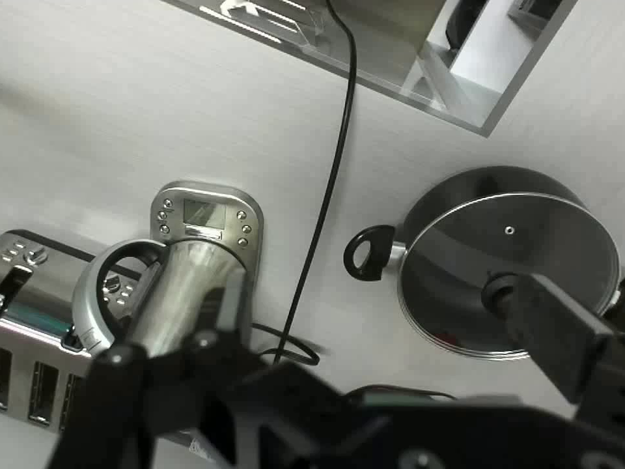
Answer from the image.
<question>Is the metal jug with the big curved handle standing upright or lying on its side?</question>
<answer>Standing upright</answer>
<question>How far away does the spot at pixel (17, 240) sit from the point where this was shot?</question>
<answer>71.2 centimetres</answer>
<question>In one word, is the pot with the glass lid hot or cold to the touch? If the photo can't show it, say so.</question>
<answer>Unknown</answer>
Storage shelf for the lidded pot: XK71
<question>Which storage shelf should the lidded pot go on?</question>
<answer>The lidded pot should go on shelf XK71.</answer>
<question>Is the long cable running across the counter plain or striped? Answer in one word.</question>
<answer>Plain</answer>
